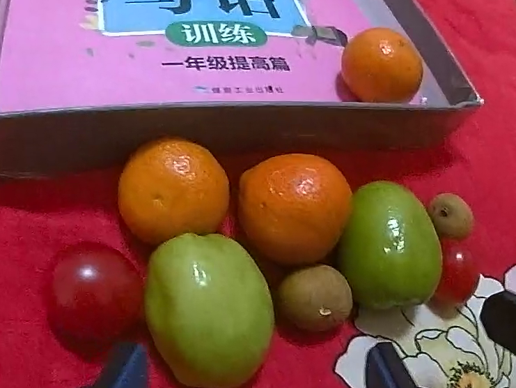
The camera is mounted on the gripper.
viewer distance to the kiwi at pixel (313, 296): 147 mm
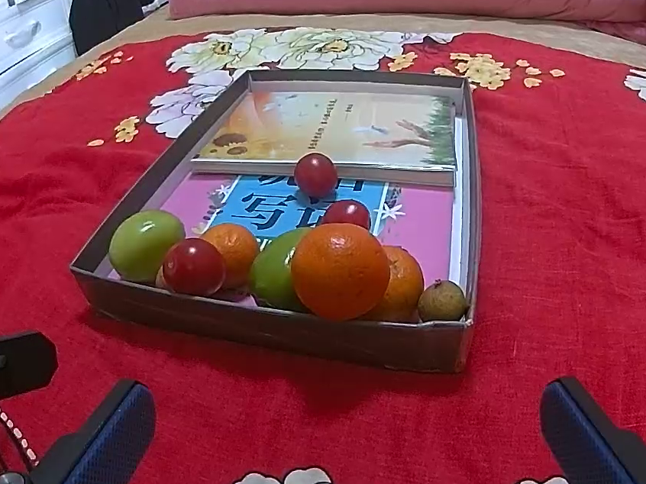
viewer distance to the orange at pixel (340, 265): 189 mm
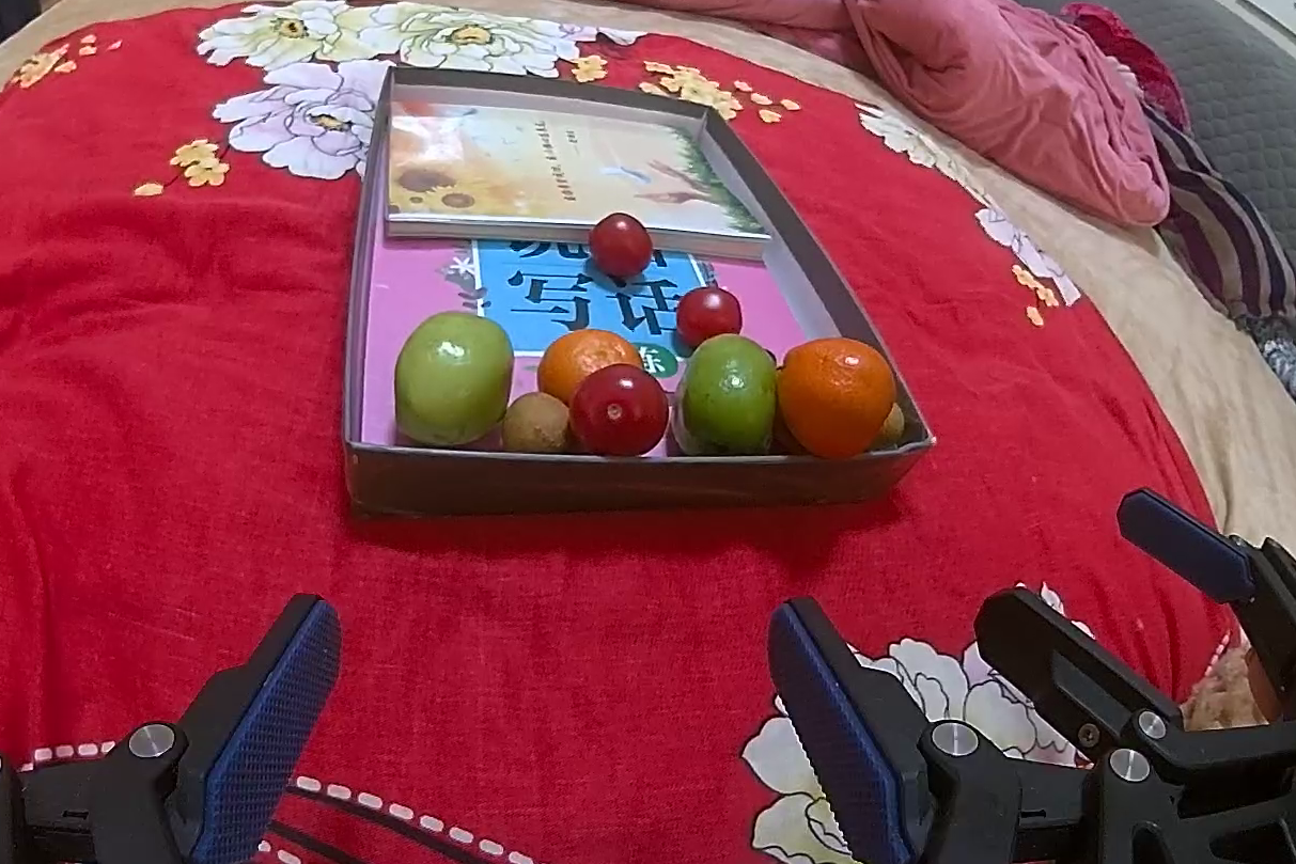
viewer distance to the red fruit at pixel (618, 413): 198 mm
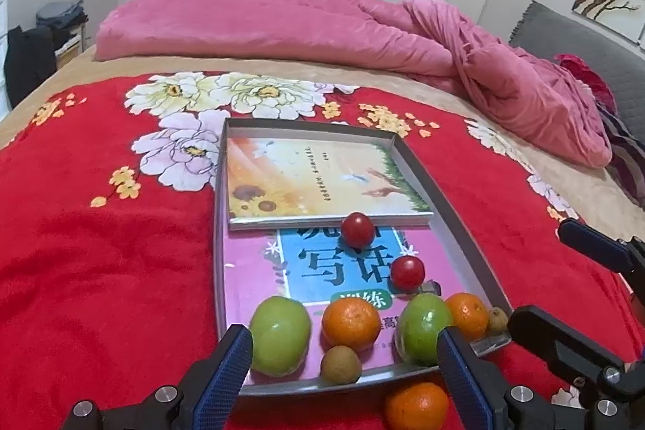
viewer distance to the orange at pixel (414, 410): 173 mm
